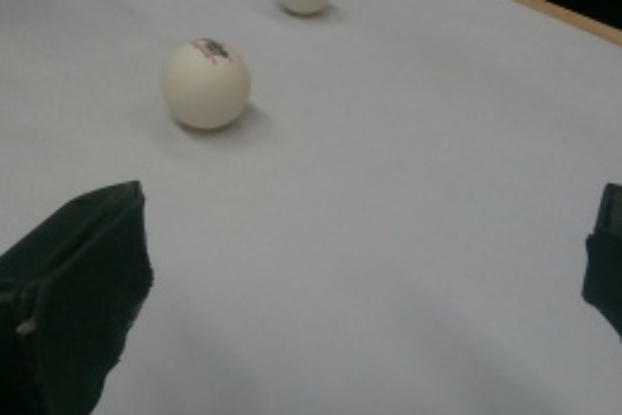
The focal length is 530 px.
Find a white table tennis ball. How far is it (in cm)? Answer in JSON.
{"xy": [206, 83], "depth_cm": 22.2}
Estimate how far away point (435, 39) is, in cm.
35.4
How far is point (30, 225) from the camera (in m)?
0.19
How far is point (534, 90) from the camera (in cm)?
31.4
